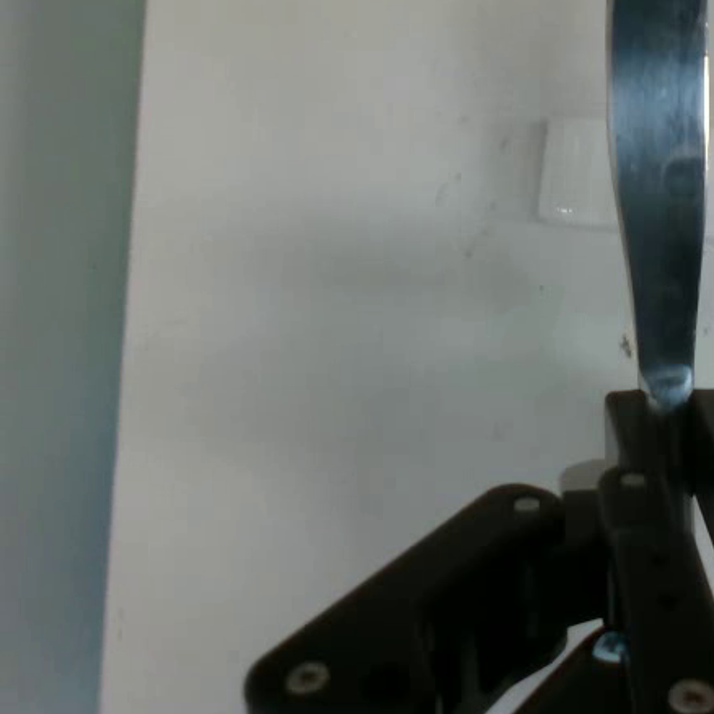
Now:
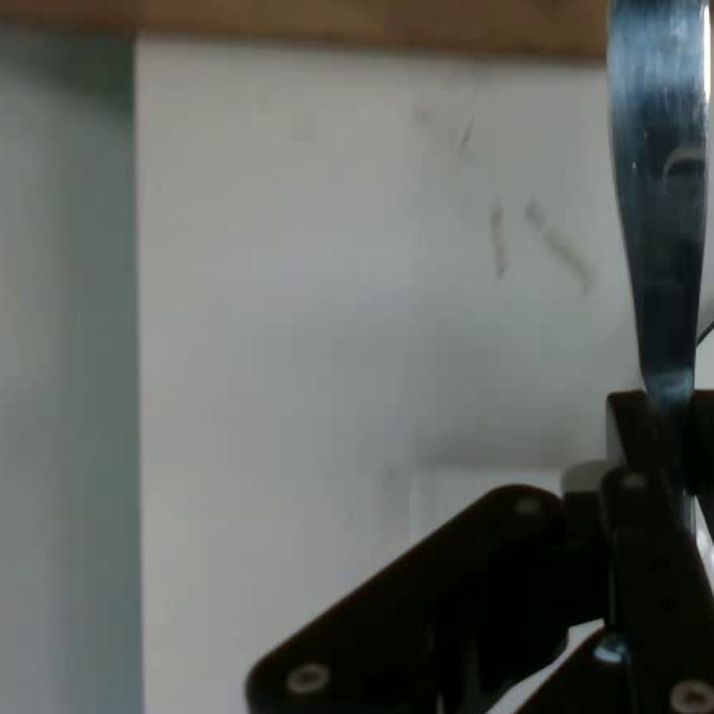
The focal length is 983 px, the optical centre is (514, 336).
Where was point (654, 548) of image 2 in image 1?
on the gripper
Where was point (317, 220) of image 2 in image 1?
out of view
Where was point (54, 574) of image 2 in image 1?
[19, 248]
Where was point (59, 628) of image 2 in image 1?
[20, 322]
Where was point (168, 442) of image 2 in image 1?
[198, 77]
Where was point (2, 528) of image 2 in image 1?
out of view
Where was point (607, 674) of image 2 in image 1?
on the gripper
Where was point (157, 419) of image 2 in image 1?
[184, 44]
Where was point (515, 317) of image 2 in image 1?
out of view
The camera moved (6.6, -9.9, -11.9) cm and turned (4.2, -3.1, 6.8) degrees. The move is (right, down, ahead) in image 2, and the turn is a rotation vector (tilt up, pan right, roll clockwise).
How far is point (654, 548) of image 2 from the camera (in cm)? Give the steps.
Match in image 1: it moves with the camera, so can't triangulate
Depth by eye ≈ 12.3 cm
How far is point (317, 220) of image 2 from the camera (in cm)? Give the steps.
Match in image 1: out of view, so can't triangulate
Depth by eye ≈ 43.5 cm
